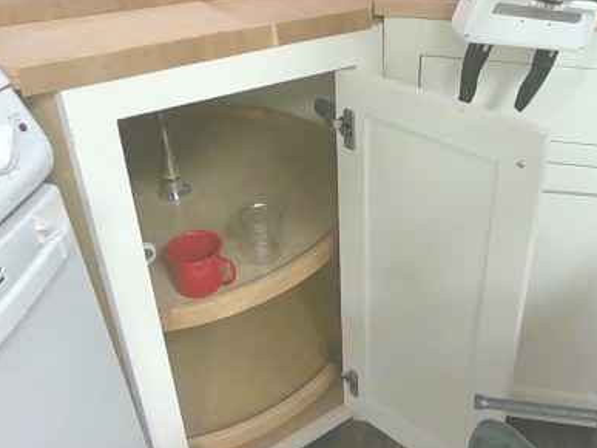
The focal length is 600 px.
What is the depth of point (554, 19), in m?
0.742
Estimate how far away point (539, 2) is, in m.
0.706
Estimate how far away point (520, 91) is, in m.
0.824
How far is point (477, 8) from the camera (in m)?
0.687
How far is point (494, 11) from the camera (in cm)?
69.9
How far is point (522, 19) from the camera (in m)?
0.722
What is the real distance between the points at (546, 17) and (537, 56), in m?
0.069
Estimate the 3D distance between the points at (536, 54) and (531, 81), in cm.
3.5
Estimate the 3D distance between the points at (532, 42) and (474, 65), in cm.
7.8
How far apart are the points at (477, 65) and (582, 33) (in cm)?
14.9
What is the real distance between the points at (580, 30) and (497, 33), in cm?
12.7
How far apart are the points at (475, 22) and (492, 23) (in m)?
0.024
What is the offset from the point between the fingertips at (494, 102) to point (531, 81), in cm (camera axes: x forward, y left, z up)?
-0.7, -4.8, 2.9
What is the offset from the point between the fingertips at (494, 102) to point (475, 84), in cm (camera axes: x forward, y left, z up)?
-4.8, 3.2, 2.0
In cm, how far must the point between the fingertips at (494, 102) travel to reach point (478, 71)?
7.4
